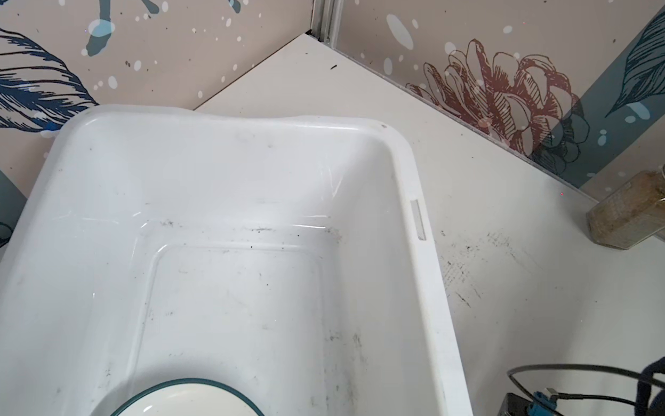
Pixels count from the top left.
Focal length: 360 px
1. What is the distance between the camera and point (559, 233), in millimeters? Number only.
521
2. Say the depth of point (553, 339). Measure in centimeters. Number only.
43.4
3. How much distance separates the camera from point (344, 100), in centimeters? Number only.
59.7
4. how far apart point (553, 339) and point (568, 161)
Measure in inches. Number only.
11.8
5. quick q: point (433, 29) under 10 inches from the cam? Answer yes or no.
No.
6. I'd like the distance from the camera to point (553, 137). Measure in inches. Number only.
24.1
